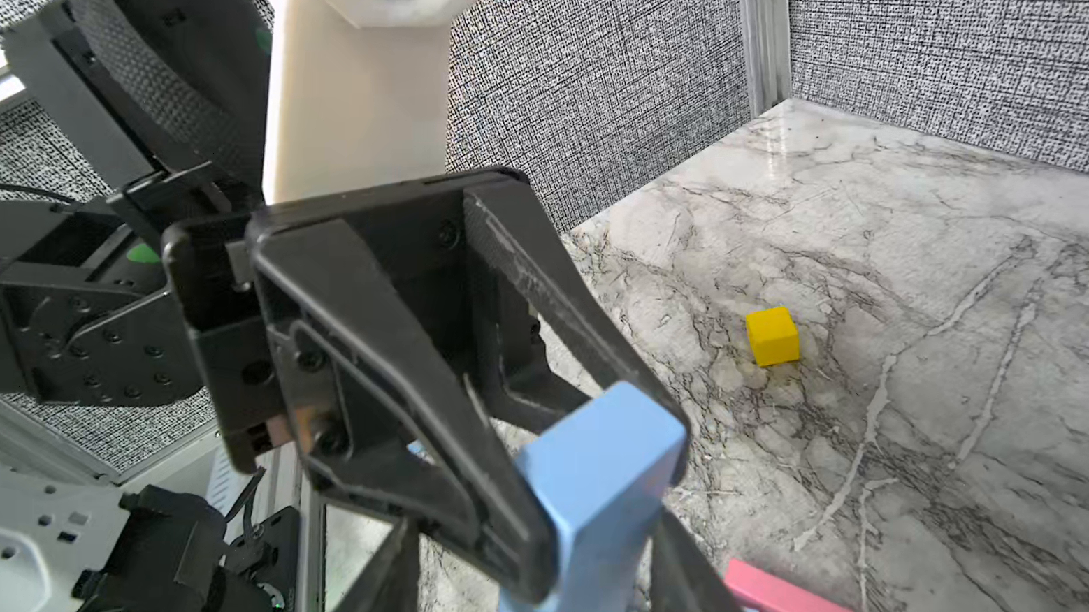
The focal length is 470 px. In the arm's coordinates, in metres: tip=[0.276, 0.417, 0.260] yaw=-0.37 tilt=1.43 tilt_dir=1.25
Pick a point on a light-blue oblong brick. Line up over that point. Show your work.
Light-blue oblong brick: at (607, 480)
Spot straight below the gripper: (538, 544)
Gap right in the image ≈ 0.020 m
Gap up in the image ≈ -0.001 m
Image right, in the arm's axes = (cos(yaw), sin(yaw)) = (cos(-0.37), sin(-0.37)) = (0.932, -0.362)
Image up, in the arm's axes = (-sin(yaw), cos(yaw)) = (0.362, 0.932)
Move = gap right * image right + gap up * image up = 0.020 * (0.932, -0.362) + (-0.001) * (0.362, 0.932) = (0.018, -0.008) m
Target = tip + move = (0.276, 0.417) + (0.018, -0.008) = (0.294, 0.409) m
Distance to move = sqrt(0.018^2 + (-0.008)^2) = 0.01970 m
Already lined up (within 0.02 m)? 0.01970 < 0.02, so yes
